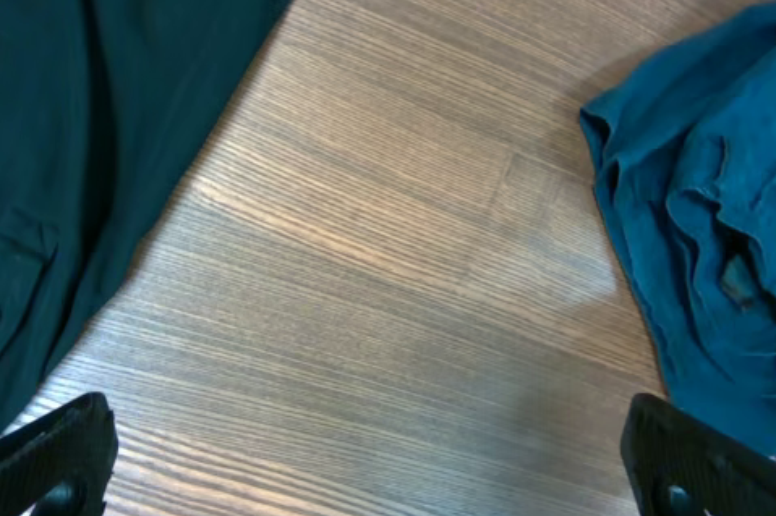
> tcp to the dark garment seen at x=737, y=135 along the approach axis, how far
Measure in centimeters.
22.9 cm
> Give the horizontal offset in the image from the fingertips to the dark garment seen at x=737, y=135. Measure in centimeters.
21.3 cm right
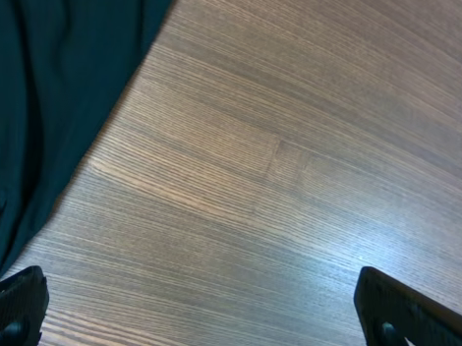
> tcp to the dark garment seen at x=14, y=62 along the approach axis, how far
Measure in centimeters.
19.7 cm
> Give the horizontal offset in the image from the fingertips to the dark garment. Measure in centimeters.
15.3 cm left
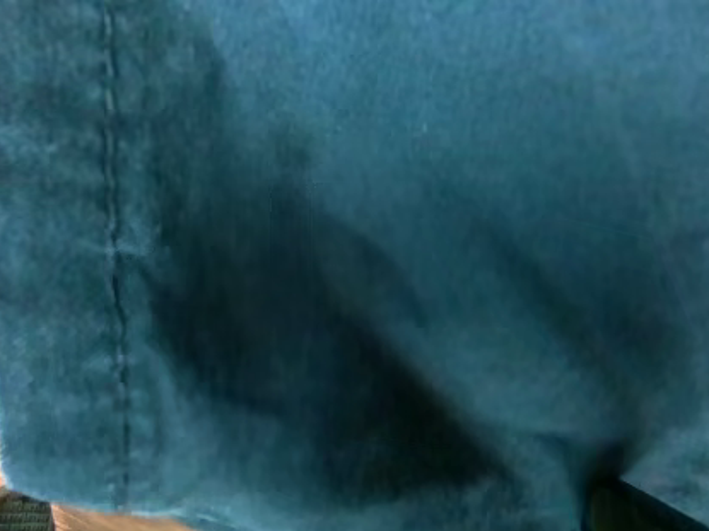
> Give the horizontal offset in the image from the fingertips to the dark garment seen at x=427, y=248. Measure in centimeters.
1.5 cm right
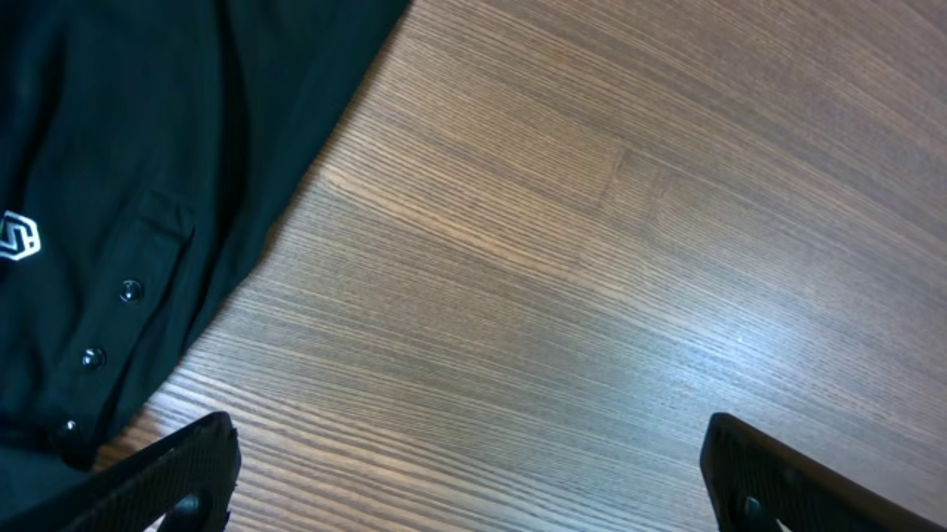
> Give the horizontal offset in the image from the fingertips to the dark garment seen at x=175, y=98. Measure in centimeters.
14.9 cm left
